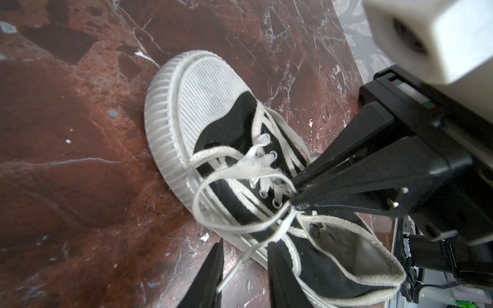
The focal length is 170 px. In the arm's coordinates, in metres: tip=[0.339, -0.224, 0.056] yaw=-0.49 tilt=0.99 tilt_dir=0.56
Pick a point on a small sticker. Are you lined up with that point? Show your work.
Small sticker: pixel (412, 92)
Where the gripper would land if lowered vertically: (205, 244)
Gap right in the image ≈ 0.072 m
Gap up in the image ≈ 0.085 m
Image right, in the arm's axes = (cos(yaw), sin(yaw)) = (cos(-0.49), sin(-0.49)) = (0.882, -0.471)
Image up, in the arm's axes = (-sin(yaw), cos(yaw)) = (0.471, 0.882)
Move = gap right × image right + gap up × image up = 0.072 × (0.882, -0.471) + 0.085 × (0.471, 0.882) = (0.104, 0.041) m
Target = tip + move = (0.339, -0.224) + (0.104, 0.041) = (0.443, -0.183) m
Distance to move = √(0.104² + 0.041²) = 0.112 m
Lined up (within 0.02 m)? 0.112 ≥ 0.02, so no
